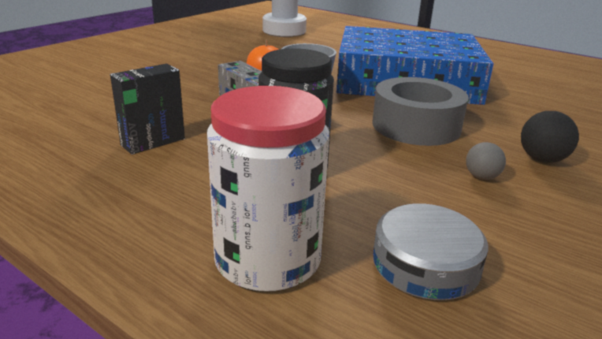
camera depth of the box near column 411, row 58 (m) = 0.707
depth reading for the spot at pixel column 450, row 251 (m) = 0.364
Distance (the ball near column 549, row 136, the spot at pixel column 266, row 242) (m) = 0.362
